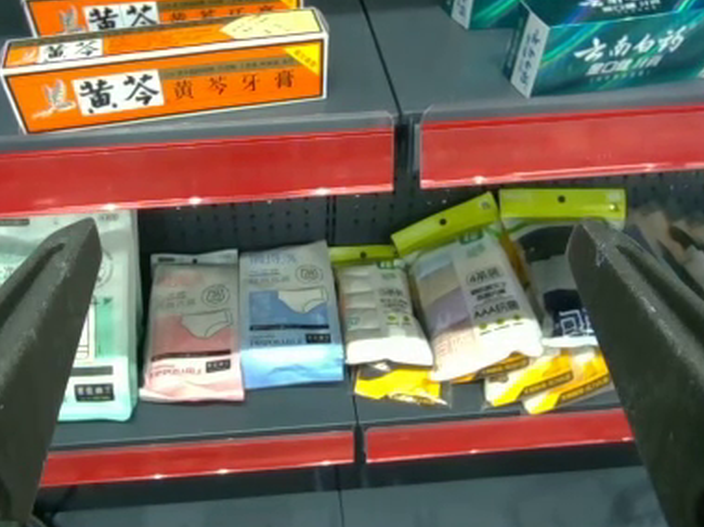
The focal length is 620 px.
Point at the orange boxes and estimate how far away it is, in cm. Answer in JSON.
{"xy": [166, 73], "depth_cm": 35.0}
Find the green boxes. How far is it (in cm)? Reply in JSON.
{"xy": [621, 0], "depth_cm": 36.3}
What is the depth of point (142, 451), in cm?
68.3
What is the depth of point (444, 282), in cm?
74.6
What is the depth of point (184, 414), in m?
0.697
